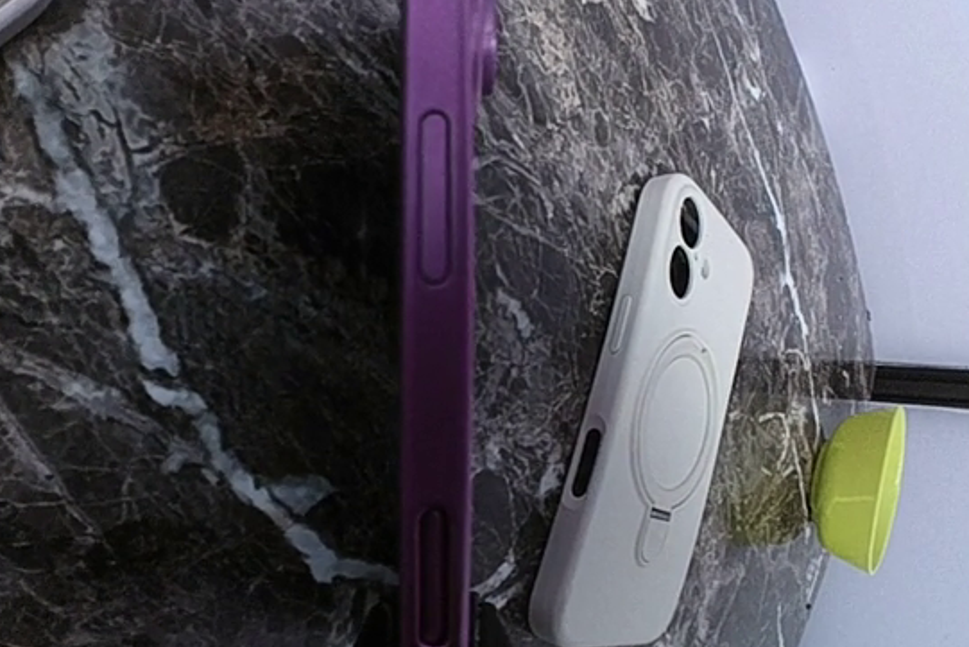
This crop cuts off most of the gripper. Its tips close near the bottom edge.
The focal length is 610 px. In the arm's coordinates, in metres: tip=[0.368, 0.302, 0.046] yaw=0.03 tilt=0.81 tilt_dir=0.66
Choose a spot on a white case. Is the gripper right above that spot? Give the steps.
White case: pixel (642, 425)
Where the gripper would land: (331, 570)
Error right in the image ≈ 0.094 m
Error up in the image ≈ 0.020 m
Image right, in the arm's axes = (cos(yaw), sin(yaw)) = (cos(0.03), sin(0.03)) = (1.000, 0.030)
Image up, in the arm's axes = (-sin(yaw), cos(yaw)) = (-0.030, 1.000)
Move = error right × image right + error up × image up = 0.094 × (1.000, 0.030) + 0.020 × (-0.030, 1.000) = (0.093, 0.023) m
Target = tip + move = (0.368, 0.302) + (0.093, 0.023) = (0.461, 0.325) m
Distance to move = √(0.093² + 0.023²) = 0.096 m
Lined up (within 0.02 m)? 0.096 ≥ 0.02, so no
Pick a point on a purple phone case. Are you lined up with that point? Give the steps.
Purple phone case: pixel (441, 242)
Where the gripper would land: (331, 570)
Error right in the image ≈ -0.019 m (measured parallel to the ground, though from here the point appears right of the landing spot)
Error up in the image ≈ 0.060 m
Image right, in the arm's axes = (cos(yaw), sin(yaw)) = (cos(0.03), sin(0.03)) = (1.000, 0.030)
Image up, in the arm's axes = (-sin(yaw), cos(yaw)) = (-0.030, 1.000)
Move = error right × image right + error up × image up = -0.019 × (1.000, 0.030) + 0.060 × (-0.030, 1.000) = (-0.021, 0.059) m
Target = tip + move = (0.368, 0.302) + (-0.021, 0.059) = (0.347, 0.361) m
Distance to move = √((-0.021)² + 0.059²) = 0.063 m
Lined up (within 0.02 m)? 0.063 ≥ 0.02, so no
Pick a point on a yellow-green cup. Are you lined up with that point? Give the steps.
Yellow-green cup: pixel (858, 486)
Where the gripper would land: (331, 570)
Error right in the image ≈ 0.324 m
Error up in the image ≈ -0.052 m (measured parallel to the ground, though from here the point appears above the landing spot)
Image right, in the arm's axes = (cos(yaw), sin(yaw)) = (cos(0.03), sin(0.03)) = (1.000, 0.030)
Image up, in the arm's axes = (-sin(yaw), cos(yaw)) = (-0.030, 1.000)
Move = error right × image right + error up × image up = 0.324 × (1.000, 0.030) + (-0.052) × (-0.030, 1.000) = (0.326, -0.042) m
Target = tip + move = (0.368, 0.302) + (0.326, -0.042) = (0.694, 0.260) m
Distance to move = √(0.326² + (-0.042)²) = 0.329 m
Lined up (within 0.02 m)? 0.329 ≥ 0.02, so no
